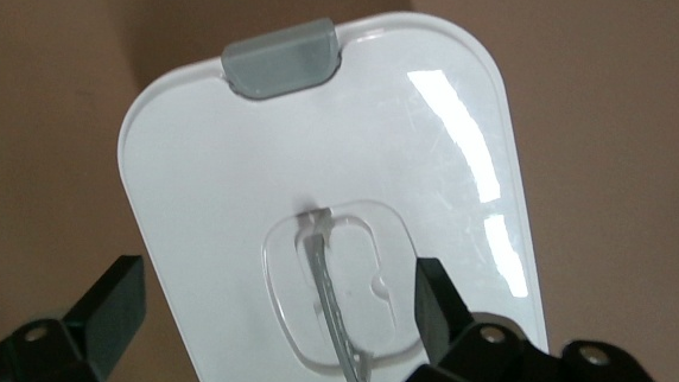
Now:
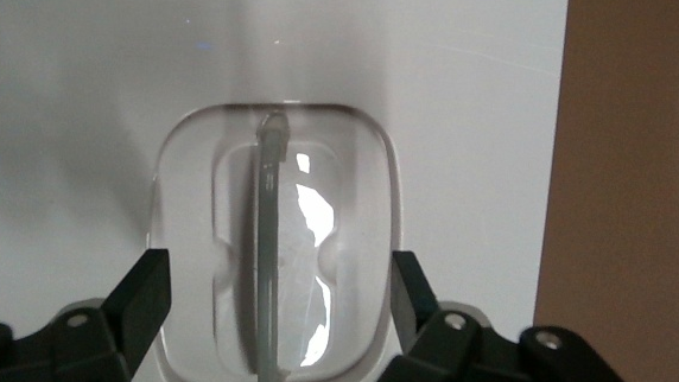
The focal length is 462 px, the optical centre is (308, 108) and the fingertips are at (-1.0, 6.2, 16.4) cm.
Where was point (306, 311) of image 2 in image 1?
[373, 317]
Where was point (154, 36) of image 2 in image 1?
[241, 192]
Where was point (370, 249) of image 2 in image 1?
[405, 274]
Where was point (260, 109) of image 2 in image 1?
[313, 212]
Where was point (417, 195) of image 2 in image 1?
[426, 238]
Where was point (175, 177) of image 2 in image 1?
[276, 257]
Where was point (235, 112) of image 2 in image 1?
[299, 216]
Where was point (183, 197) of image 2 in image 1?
[284, 266]
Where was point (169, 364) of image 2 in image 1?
[302, 354]
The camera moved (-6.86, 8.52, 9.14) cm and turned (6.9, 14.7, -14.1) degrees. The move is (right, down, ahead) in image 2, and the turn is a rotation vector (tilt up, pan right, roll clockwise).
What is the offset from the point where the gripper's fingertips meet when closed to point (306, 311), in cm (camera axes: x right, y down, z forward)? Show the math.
Same point in image 1: (373, 317)
Lens distortion: small
Corrected for the turn = (373, 317) rotated by (-6.9, -14.7, 14.1) degrees = (191, 386)
Disparity in x = 191 − 306 = -115 px
Pixels from centre = 191 − 308 = -117 px
Depth = (focal length × move right − pixels from centre × move ahead) / disparity = (462 × (-6.86) − (-117) × 9.14) / (-115) = (-3169.32 − (-1069.38)) / (-115) = -2099.94 / (-115) = 18.3 cm
Right of the camera = (x − centre x) × depth / focal length = (306 − 308) × 18.3 / 462 = -0.1 cm
Down from the camera = (y − centre y) × depth / focal length = (311 − 108) × 18.3 / 462 = 8.0 cm
From the fingertips = (right, down, depth) − fingertips = (-0.1, 8.0, 18.3) − (-1.0, 6.2, 16.4) = (0.9, 1.8, 1.9) cm
Would closing now pinch that exact spot? no
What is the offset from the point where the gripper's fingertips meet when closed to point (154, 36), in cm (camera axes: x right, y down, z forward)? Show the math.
Same point in image 1: (241, 192)
Lens distortion: small
Corrected for the turn = (241, 192) rotated by (-6.9, -14.7, 14.1) degrees = (81, 223)
Disparity in y = 223 − 36 = 187 px
Pixels from centre = 223 − 108 = 115 px
Depth = (focal length × move down − pixels from centre × move ahead) / disparity = (462 × 8.52 − 115 × 9.14) / 187 = (3936.24 − 1051.1) / 187 = 2885.14 / 187 = 15.4 cm
Right of the camera = (x − centre x) × depth / focal length = (154 − 308) × 15.4 / 462 = -5.1 cm
Down from the camera = (y − centre y) × depth / focal length = (36 − 108) × 15.4 / 462 = -2.4 cm
From the fingertips = (right, down, depth) − fingertips = (-5.1, -2.4, 15.4) − (-1.0, 6.2, 16.4) = (-4.1, -8.6, -1.0) cm
Would closing now pinch that exact spot? no
